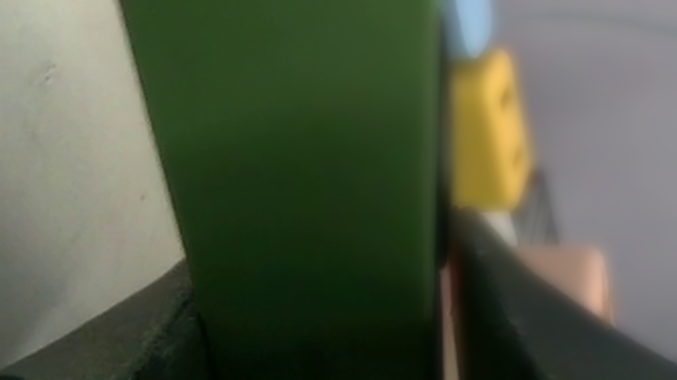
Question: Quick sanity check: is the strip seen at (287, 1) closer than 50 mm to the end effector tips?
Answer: no

